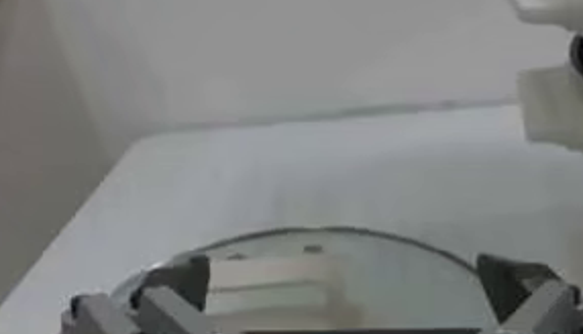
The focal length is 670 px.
1. The spot at pixel (447, 37) or the spot at pixel (66, 282): which one is farther away from the camera?
The spot at pixel (447, 37).
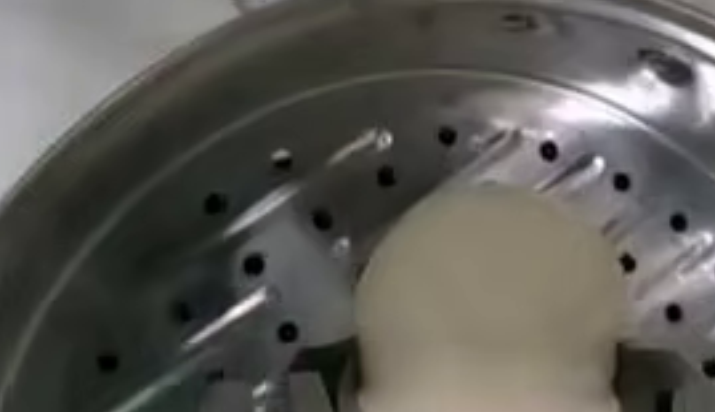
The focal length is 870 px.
2. The perforated floor at (198, 301) or the spot at pixel (623, 25): which one is farther away from the camera?
The perforated floor at (198, 301).
